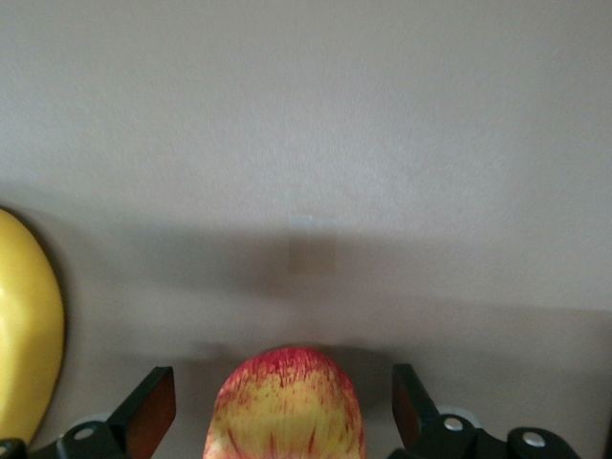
Input: If you pan a magnifier upward starting at the photo's bottom edge, which of the banana seen at (x=28, y=325) or the apple seen at (x=283, y=406) does it pass over first?
Output: the apple
Input: With x increasing to the right across the image, is the x-coordinate of the banana seen at (x=28, y=325) less than that of the apple seen at (x=283, y=406)?
Output: yes
Input: Of the two upright gridlines in a rule-of-thirds overlay, which one, right or left, is closer to the banana seen at (x=28, y=325)?
Output: left
